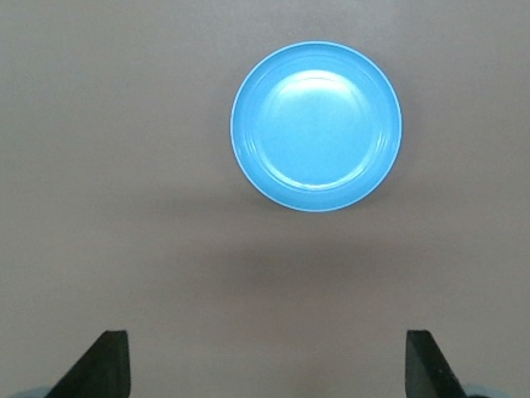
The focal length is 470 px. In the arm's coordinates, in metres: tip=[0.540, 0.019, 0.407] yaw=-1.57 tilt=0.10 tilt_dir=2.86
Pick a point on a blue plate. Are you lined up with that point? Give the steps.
Blue plate: at (317, 118)
Going straight down, the gripper lands at: (299, 153)
Offset right in the picture: about 0.023 m
Offset up in the picture: about 0.041 m
Picture right, in the arm's axes = (cos(yaw), sin(yaw)) = (cos(-1.57), sin(-1.57)) = (0.001, -1.000)
Picture up, in the arm's axes = (-sin(yaw), cos(yaw)) = (1.000, 0.001)
Move = offset right * picture right + offset up * picture up = 0.023 * (0.001, -1.000) + 0.041 * (1.000, 0.001) = (0.041, -0.023) m
Goal = tip + move = (0.540, 0.019) + (0.041, -0.023) = (0.581, -0.004) m
Length of the move = sqrt(0.041^2 + (-0.023)^2) = 0.047 m
Lined up (within 0.02 m)? 0.047 >= 0.02, so no
